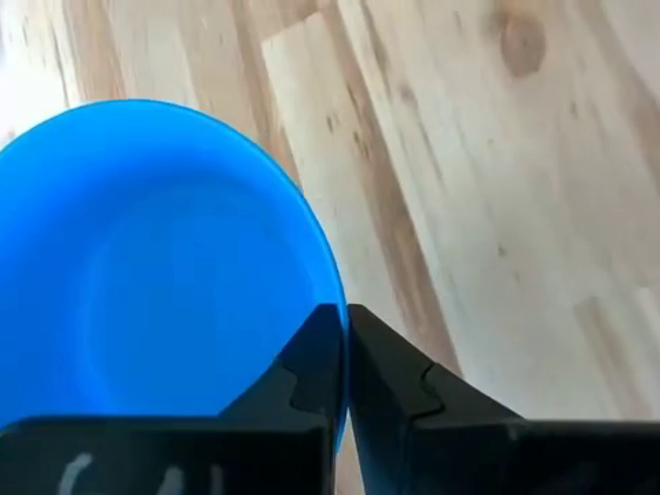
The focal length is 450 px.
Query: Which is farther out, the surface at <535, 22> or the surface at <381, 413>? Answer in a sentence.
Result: The surface at <535, 22> sits farther back.
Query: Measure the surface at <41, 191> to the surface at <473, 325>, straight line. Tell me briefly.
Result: approx 16.2 centimetres
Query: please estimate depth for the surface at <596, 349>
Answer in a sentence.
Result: That's 17.0 centimetres.
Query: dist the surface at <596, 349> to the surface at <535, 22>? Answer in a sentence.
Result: It comes to 13.1 centimetres.
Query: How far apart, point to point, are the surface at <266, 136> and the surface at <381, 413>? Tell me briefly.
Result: Looks like 17.7 centimetres.
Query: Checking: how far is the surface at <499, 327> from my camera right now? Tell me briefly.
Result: Depth: 18.2 centimetres.
